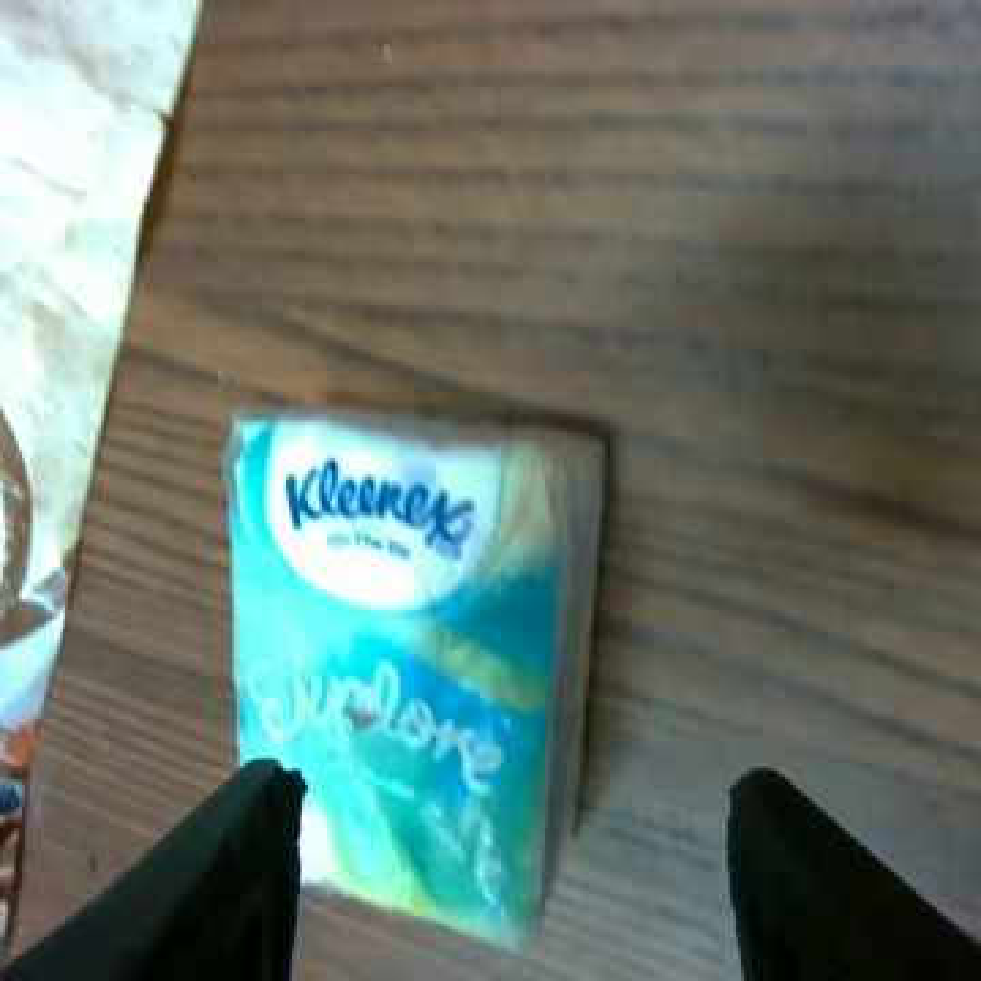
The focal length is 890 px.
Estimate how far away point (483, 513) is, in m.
0.116
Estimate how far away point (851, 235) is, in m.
0.122
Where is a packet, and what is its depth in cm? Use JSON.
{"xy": [415, 527], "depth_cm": 11.9}
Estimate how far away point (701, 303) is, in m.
0.130
